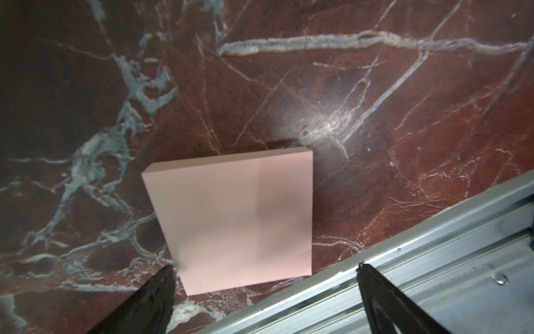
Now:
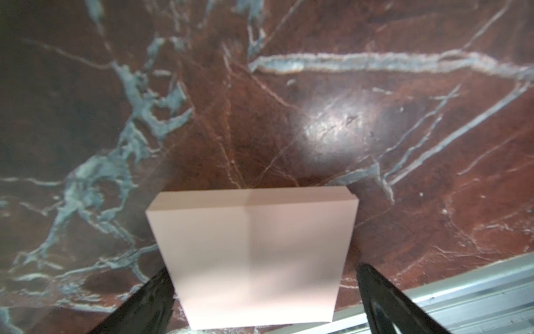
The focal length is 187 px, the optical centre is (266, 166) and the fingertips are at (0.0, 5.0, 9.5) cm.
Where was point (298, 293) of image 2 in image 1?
[280, 254]
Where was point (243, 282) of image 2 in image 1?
[232, 246]
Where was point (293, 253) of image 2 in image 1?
[269, 208]
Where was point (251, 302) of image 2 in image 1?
[242, 266]
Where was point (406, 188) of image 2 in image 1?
[355, 145]
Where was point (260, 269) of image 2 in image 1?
[245, 231]
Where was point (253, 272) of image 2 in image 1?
[239, 234]
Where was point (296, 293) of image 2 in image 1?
[279, 253]
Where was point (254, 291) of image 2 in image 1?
[242, 254]
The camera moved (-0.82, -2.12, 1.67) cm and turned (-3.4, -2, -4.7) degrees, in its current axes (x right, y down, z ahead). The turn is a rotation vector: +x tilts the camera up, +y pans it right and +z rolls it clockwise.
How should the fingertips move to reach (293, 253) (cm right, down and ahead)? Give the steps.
Same point in image 1: (269, 208)
Lens distortion: small
With the camera's turn undone = (269, 208) rotated by (3.4, 2, 4.7) degrees = (272, 197)
Shift in y = 197 - 253 = -56 px
Pixels from centre = 197 - 166 = 31 px
Depth = (focal length * move down - pixels from centre * move ahead) / shift = (187 * (-2.12) - 31 * 1.67) / (-56) = (-396.44 - 51.77) / (-56) = -448.21 / (-56) = 8.0 cm
Right of the camera: about 1.2 cm
Down from the camera: about 3.5 cm
Offset = (right, down, depth) - fingertips = (1.2, 3.5, 8.0) - (0.0, 5.0, 9.5) = (1.2, -1.5, -1.5) cm
Would the fingertips close on that exact spot? no
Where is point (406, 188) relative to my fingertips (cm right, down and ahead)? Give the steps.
Same point in image 1: (355, 145)
Lens distortion: small
With the camera's turn undone = (355, 145) rotated by (3.4, 2, 4.7) degrees = (366, 141)
Shift in y = 141 - 188 = -47 px
Pixels from centre = 141 - 166 = -25 px
Depth = (focal length * move down - pixels from centre * move ahead) / shift = (187 * (-2.12) - (-25) * 1.67) / (-47) = (-396.44 - (-41.75)) / (-47) = -354.69 / (-47) = 7.5 cm
Right of the camera = (x - centre x) * depth / focal length = (406 - 266) * 7.5 / 187 = 5.6 cm
Down from the camera = (y - centre y) * depth / focal length = (188 - 166) * 7.5 / 187 = 0.9 cm
Offset = (right, down, depth) - fingertips = (5.6, 0.9, 7.5) - (0.0, 5.0, 9.5) = (5.6, -4.1, -2.0) cm
Would the fingertips close on that exact spot? no
